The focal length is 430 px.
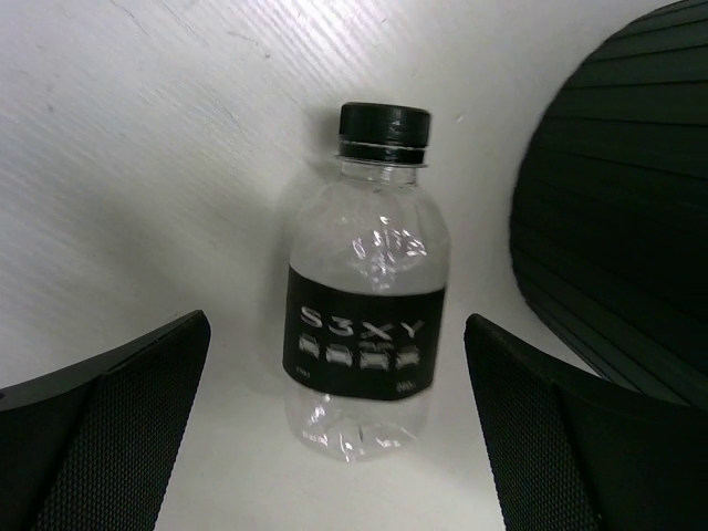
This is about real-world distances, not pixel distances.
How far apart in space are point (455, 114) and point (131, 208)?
13.8cm

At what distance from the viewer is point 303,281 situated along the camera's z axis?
149 millimetres

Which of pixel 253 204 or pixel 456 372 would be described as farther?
pixel 456 372

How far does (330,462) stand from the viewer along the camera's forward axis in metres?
0.25

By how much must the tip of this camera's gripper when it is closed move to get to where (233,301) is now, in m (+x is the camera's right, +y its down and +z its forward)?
(-0.047, -0.004, 0.042)

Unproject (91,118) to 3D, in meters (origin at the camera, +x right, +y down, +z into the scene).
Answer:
(-0.092, -0.054, 0.150)

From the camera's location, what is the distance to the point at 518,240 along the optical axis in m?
0.21

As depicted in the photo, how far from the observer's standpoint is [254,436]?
22.5 cm

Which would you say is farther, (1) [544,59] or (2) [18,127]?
(1) [544,59]

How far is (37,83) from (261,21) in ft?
0.26

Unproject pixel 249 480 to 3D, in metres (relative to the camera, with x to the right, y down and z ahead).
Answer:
(-0.057, 0.114, 0.236)

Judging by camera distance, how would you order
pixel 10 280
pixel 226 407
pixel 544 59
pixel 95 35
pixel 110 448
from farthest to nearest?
pixel 226 407
pixel 544 59
pixel 10 280
pixel 95 35
pixel 110 448

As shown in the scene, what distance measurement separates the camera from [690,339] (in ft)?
0.41

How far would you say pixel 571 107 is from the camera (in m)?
0.18

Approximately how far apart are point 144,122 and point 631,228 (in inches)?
6.80

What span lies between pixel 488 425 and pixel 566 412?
4.9 cm

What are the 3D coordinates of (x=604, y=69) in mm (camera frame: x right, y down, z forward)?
(101, -82, 173)

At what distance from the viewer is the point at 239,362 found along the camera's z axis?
205mm

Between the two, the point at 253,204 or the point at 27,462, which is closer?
the point at 27,462

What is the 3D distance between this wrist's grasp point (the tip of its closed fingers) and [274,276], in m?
0.05

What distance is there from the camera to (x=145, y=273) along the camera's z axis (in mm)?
176

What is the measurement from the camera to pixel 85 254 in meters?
0.17

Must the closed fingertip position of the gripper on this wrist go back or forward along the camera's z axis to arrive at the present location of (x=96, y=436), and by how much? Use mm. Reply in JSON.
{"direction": "back", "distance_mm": 64}

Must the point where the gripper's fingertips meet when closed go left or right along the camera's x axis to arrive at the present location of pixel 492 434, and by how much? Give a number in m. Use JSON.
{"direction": "right", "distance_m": 0.044}

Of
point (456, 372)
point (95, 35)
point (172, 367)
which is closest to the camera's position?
point (172, 367)

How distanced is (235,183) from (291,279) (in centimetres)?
4.8

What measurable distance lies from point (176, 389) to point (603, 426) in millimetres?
106
